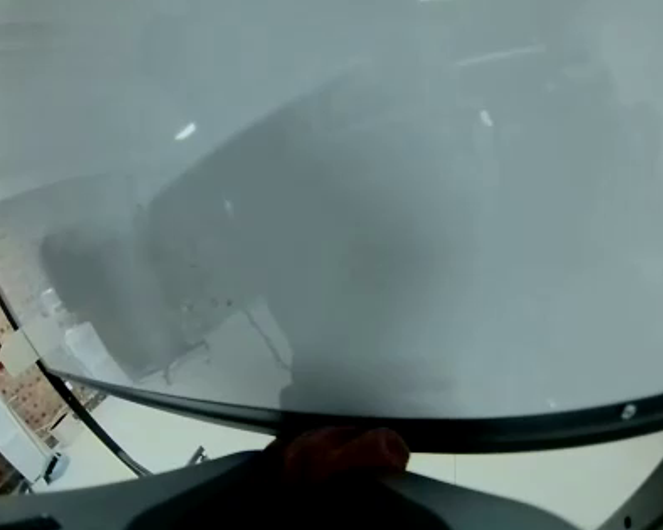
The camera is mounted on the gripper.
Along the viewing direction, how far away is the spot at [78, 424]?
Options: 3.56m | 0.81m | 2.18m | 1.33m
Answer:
1.33m
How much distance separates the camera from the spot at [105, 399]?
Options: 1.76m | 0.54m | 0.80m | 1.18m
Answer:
1.76m
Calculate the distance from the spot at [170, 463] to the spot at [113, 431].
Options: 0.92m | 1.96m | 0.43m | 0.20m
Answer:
0.92m
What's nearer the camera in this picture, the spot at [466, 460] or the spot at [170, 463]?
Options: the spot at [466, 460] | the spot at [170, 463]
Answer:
the spot at [466, 460]
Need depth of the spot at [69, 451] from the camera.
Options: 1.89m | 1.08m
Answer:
1.08m
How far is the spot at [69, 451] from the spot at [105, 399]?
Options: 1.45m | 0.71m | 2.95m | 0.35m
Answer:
0.71m
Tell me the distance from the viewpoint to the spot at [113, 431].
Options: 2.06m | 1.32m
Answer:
1.32m
